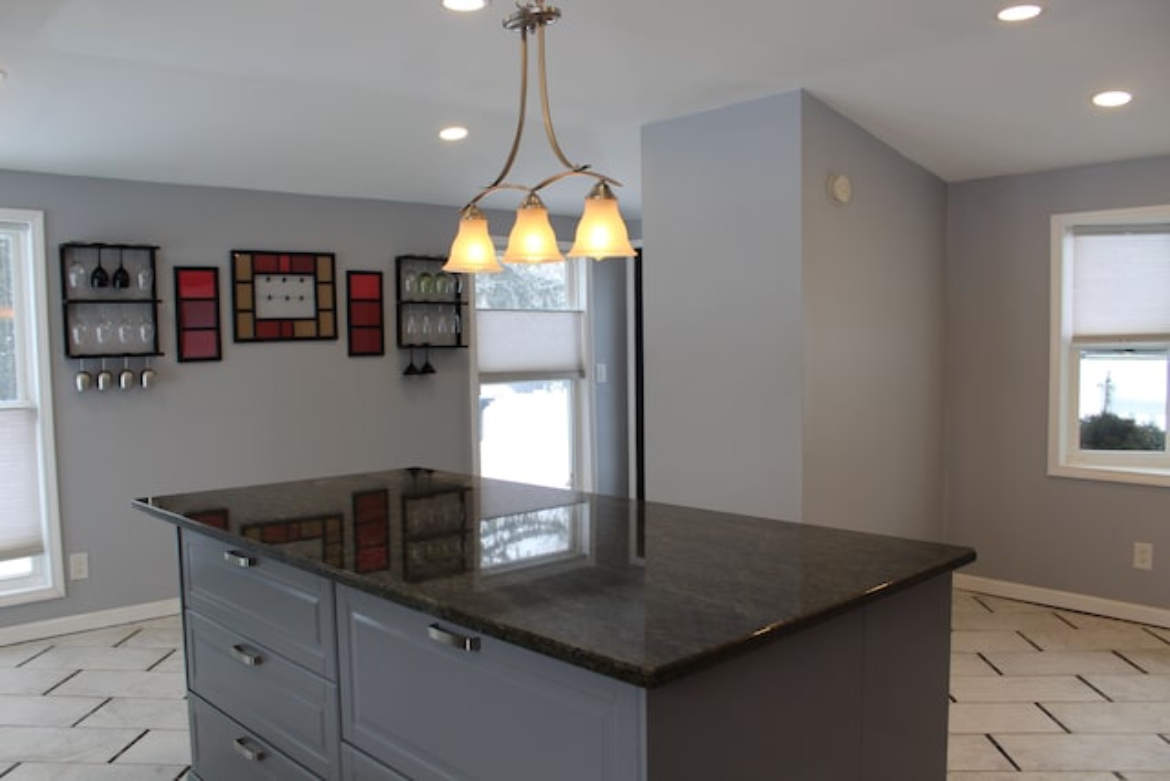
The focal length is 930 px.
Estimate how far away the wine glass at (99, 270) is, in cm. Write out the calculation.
Opposite edges: (97, 245), (104, 288)
Real size ≈ 20.3 cm
Apparent size = √((104 − 97)² + (288 − 245)²) = 44 px
Distance = focal length × real size / apparent size = 930 × 20.3 / 44 = 429.1 cm
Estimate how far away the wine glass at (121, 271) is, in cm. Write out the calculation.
Opposite edges: (121, 246), (121, 290)
Real size ≈ 20.4 cm
Apparent size = 290 − 246 = 44 px
Distance = focal length × real size / apparent size = 930 × 20.4 / 44 = 431.2 cm
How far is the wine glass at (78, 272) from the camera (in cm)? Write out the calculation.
Opposite edges: (75, 249), (77, 289)
Real size ≈ 18.5 cm
Apparent size = √((77 − 75)² + (289 − 249)²) = 40 px
Distance = focal length × real size / apparent size = 930 × 18.5 / 40 = 430.1 cm
